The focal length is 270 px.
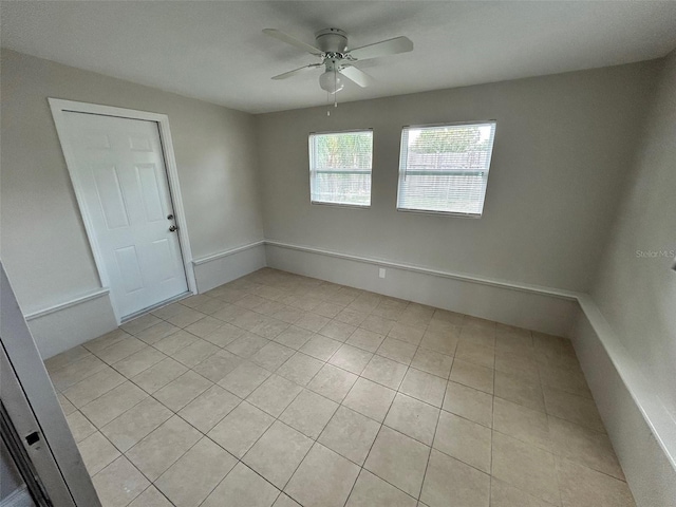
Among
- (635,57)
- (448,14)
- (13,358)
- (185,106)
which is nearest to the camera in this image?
(13,358)

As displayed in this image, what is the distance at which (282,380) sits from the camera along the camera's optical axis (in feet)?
7.03

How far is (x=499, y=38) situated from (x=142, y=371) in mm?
3594

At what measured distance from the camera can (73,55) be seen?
78.1 inches

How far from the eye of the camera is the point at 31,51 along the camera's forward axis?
1.92 m

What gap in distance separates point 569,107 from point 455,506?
2.98 metres

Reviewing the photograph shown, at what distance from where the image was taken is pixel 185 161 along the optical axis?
3201 millimetres

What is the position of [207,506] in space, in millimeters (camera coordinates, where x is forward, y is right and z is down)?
(1351, -659, 1278)

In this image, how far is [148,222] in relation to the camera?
9.85 ft

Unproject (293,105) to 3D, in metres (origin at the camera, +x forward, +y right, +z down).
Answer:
(3.40, -0.57, -1.89)

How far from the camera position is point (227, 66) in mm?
2154

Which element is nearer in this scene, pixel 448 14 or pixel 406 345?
pixel 448 14

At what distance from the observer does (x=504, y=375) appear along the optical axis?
2199 millimetres

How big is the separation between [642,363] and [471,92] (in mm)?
2481

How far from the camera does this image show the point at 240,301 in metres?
3.42

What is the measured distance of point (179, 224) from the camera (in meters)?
3.27

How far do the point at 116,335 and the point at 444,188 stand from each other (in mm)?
3718

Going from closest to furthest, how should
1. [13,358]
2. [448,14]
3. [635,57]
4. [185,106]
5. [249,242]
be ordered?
[13,358]
[448,14]
[635,57]
[185,106]
[249,242]

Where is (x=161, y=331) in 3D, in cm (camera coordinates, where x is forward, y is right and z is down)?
(278, -184, 81)

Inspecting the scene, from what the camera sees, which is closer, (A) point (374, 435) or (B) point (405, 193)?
(A) point (374, 435)

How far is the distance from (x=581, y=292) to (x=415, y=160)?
6.76 ft

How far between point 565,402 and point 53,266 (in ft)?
13.9

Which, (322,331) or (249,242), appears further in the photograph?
(249,242)
